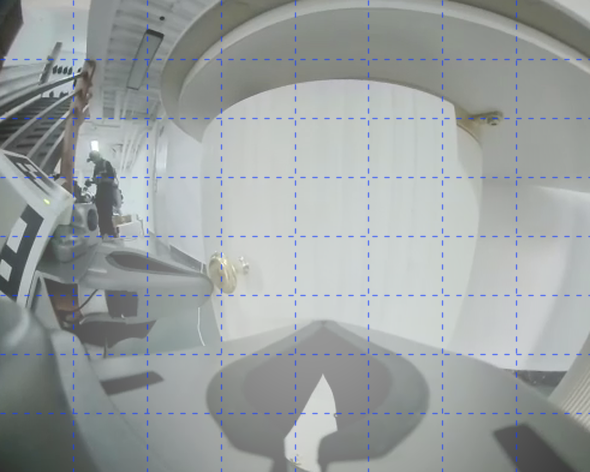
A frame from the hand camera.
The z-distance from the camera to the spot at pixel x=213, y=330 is 0.857 metres.
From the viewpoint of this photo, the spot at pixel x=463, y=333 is 0.426 metres away.
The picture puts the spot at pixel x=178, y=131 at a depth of 1.928 metres.
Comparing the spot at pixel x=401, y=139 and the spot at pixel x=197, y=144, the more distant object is the spot at pixel x=197, y=144.
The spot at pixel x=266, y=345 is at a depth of 0.083 metres.
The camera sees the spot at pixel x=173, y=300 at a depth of 0.130 metres.
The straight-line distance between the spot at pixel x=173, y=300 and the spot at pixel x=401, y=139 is 0.199 metres.
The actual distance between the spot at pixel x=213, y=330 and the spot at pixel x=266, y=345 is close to 0.975 metres.
